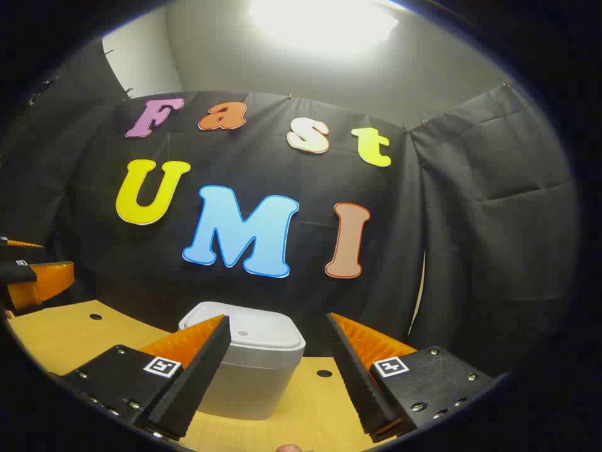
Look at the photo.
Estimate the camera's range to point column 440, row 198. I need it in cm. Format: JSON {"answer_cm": 71.7}
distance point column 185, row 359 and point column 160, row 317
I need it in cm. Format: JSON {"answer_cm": 71.6}
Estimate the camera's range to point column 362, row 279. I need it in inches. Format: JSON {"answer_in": 27.8}
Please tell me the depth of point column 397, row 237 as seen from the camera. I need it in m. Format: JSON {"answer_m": 0.743}
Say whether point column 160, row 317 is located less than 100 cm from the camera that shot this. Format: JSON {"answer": true}
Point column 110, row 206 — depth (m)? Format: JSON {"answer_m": 0.523}
